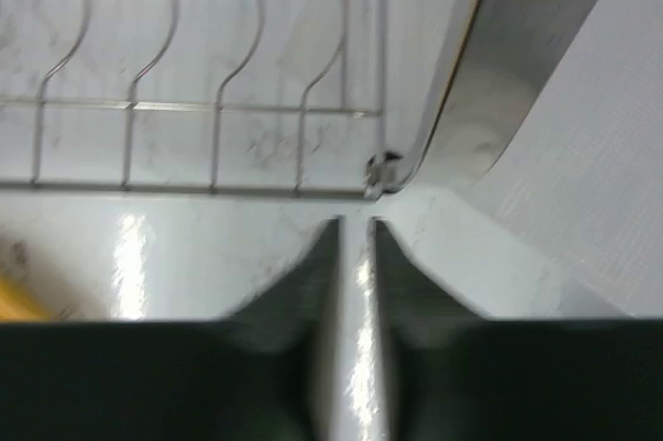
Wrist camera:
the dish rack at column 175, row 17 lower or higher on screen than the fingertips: higher
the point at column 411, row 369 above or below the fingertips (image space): below
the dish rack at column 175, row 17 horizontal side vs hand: left
